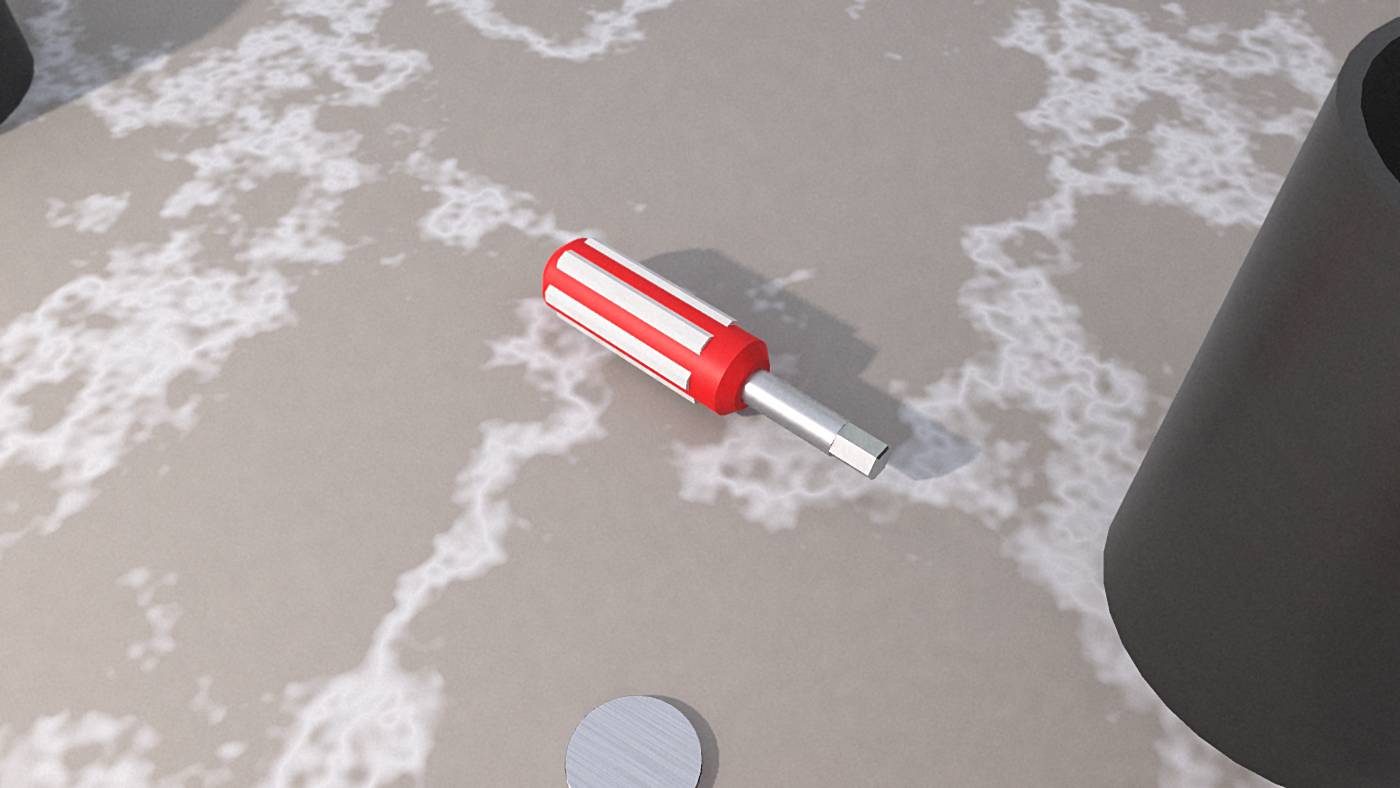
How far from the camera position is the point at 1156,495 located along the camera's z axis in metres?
0.191

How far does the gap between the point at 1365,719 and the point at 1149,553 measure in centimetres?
4.0

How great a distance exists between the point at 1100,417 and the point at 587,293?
4.58 inches

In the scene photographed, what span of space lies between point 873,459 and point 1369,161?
0.106 m

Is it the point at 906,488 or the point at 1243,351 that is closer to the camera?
the point at 1243,351

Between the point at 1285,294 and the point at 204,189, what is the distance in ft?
0.846

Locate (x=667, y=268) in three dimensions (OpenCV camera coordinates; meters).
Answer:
(-0.008, -0.031, 0.274)

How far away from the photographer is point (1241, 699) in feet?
0.597

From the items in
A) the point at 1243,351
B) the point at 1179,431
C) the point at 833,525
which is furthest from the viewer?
the point at 833,525

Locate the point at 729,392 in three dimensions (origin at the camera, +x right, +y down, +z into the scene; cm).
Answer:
(0.6, 0.0, 23.1)

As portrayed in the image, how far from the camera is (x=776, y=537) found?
8.74 inches

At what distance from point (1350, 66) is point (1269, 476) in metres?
0.057

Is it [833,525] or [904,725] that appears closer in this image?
[904,725]

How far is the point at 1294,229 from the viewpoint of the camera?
0.485ft

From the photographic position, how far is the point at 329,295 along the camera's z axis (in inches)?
10.50

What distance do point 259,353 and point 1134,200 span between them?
0.224 metres

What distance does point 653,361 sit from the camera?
0.777 ft

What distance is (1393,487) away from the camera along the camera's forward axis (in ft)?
0.461

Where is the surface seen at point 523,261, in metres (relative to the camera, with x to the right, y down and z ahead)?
(-0.044, -0.033, 0.275)

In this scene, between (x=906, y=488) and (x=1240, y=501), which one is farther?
(x=906, y=488)

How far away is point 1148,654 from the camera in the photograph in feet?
0.652

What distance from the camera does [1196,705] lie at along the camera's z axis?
0.629ft

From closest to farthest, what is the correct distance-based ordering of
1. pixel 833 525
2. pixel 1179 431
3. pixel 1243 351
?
pixel 1243 351 → pixel 1179 431 → pixel 833 525
